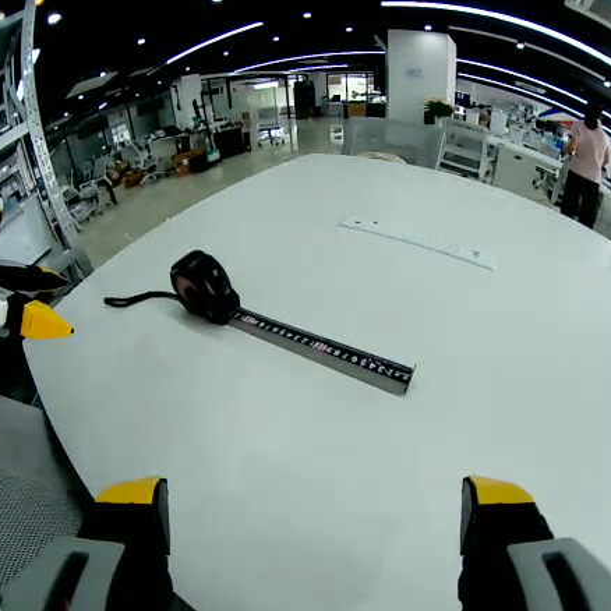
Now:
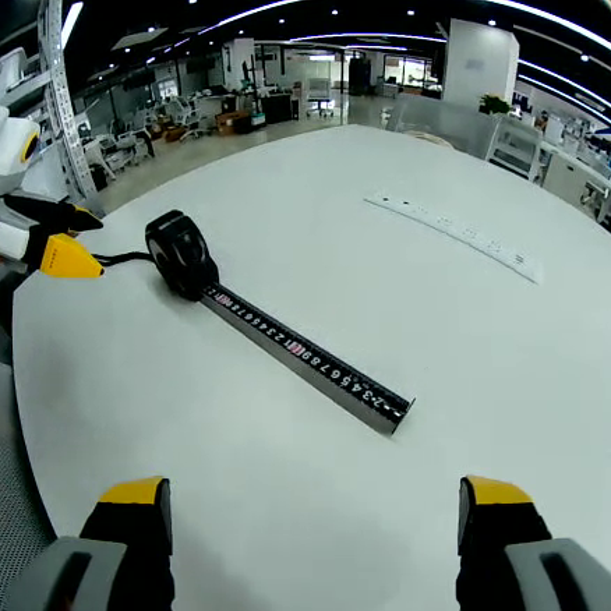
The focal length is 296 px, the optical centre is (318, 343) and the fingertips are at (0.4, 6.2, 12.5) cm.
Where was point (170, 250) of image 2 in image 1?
[201, 284]
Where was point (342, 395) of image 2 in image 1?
[363, 373]
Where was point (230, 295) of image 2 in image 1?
[254, 315]
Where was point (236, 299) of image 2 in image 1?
[260, 317]
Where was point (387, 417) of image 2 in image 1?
[399, 381]
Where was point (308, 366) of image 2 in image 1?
[333, 357]
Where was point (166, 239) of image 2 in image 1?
[197, 274]
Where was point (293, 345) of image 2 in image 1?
[317, 344]
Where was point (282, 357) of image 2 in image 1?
[312, 356]
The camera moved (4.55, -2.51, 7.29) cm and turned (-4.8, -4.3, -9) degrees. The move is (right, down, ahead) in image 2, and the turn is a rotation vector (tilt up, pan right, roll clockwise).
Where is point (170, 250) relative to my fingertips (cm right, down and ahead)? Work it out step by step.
Same point in image 1: (201, 284)
Lens distortion: too large to triangulate
Depth ≈ 25.2 cm
Right of the camera ≈ -14.3 cm
Down from the camera ≈ -9.0 cm
From the fingertips = (right, down, depth) − fingertips = (-14.3, -9.0, 25.2) − (0.4, 6.2, 12.5) = (-14.7, -15.2, 12.7) cm
Would closing now pinch that exact spot? no
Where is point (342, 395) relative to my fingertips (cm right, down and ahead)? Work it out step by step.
Same point in image 1: (363, 373)
Lens distortion: small
With the camera's turn undone = (363, 373) rotated by (4.8, 4.3, 9) degrees = (382, 357)
Disparity in x = 382 − 342 = 40 px
Pixels from centre = 382 − 318 = 64 px
Depth = (focal length × move right − pixels from centre × move ahead) ÷ disparity = (296 × 4.55 − 64 × 7.29) ÷ 40 = (1346.8 − 466.56) ÷ 40 = 880.24 ÷ 40 = 22.0 cm
Right of the camera = (x − centre x) × depth ÷ focal length = (342 − 318) × 22.0 ÷ 296 = 1.8 cm
Down from the camera = (y − centre y) × depth ÷ focal length = (395 − 343) × 22.0 ÷ 296 = 3.9 cm
From the fingertips = (right, down, depth) − fingertips = (1.8, 3.9, 22.0) − (0.4, 6.2, 12.5) = (1.4, -2.3, 9.5) cm
Would closing now pinch that exact spot? no
